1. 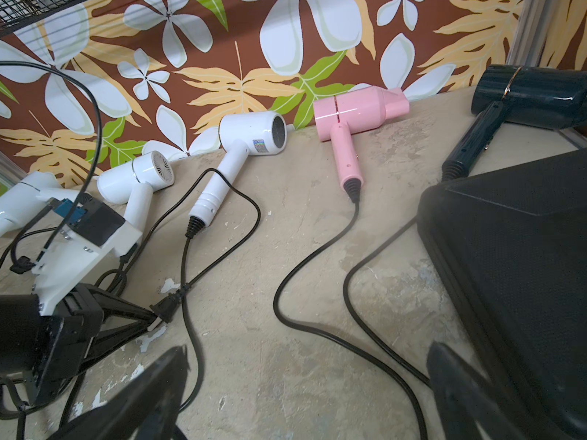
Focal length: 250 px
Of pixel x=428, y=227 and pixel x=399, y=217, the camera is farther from pixel x=399, y=217.
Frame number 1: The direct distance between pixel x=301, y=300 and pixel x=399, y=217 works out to 15.3 centimetres.
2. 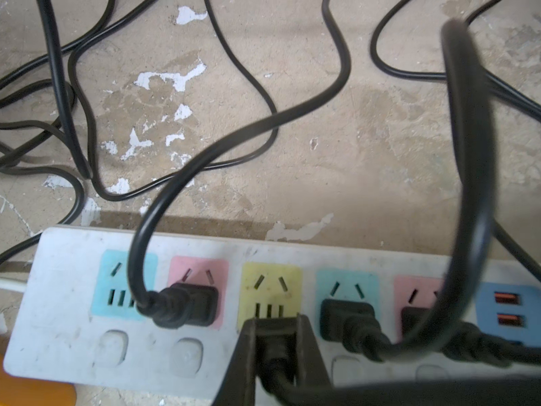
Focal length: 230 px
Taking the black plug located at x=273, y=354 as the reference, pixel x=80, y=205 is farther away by 9.3 centimetres.
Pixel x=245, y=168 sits 17.6 centimetres from the camera.
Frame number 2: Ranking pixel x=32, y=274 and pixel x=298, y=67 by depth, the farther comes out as pixel x=298, y=67.
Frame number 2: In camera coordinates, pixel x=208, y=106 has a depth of 19.0 centimetres.
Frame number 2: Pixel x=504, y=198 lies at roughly 16.3 centimetres from the camera.
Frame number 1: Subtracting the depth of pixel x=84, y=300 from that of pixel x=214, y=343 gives 4.3 centimetres.
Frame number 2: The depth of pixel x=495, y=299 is 12.1 centimetres.
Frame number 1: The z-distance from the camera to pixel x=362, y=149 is 41.7 centimetres.
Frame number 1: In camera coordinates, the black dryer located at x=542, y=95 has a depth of 29.8 centimetres.
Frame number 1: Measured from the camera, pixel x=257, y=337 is 26.0 centimetres away.
